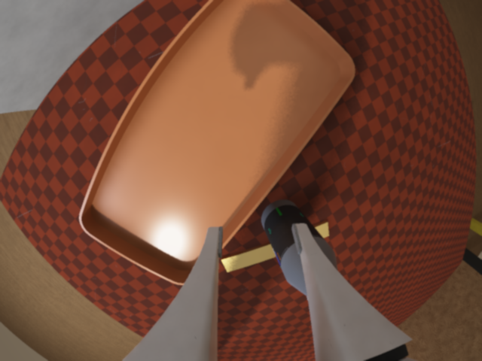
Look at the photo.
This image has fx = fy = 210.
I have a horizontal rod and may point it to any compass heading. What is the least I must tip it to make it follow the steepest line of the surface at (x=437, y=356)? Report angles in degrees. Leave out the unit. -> 90
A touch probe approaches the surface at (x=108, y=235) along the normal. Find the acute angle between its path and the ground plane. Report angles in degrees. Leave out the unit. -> 1
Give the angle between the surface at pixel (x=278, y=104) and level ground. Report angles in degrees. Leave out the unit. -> 0
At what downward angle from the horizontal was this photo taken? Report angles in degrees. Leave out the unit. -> 70
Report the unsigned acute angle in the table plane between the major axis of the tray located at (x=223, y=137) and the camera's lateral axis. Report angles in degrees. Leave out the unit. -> 53
